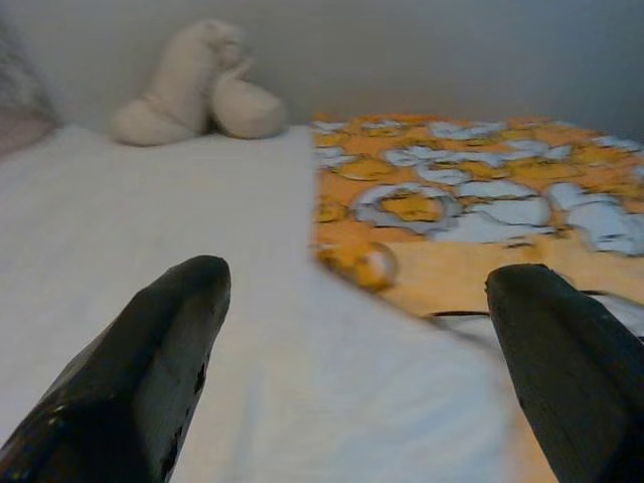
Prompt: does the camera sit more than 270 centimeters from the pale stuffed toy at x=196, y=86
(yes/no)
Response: No

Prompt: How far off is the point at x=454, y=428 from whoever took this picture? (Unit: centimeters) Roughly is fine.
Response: 31 centimeters from the camera.

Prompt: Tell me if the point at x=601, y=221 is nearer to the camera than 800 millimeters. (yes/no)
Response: Yes

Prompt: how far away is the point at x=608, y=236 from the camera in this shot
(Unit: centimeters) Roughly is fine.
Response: About 56 centimeters.

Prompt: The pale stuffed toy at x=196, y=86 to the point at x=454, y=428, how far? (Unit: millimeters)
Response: Roughly 1050 millimeters in a straight line.

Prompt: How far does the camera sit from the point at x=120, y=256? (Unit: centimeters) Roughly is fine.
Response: 57 centimeters, roughly.

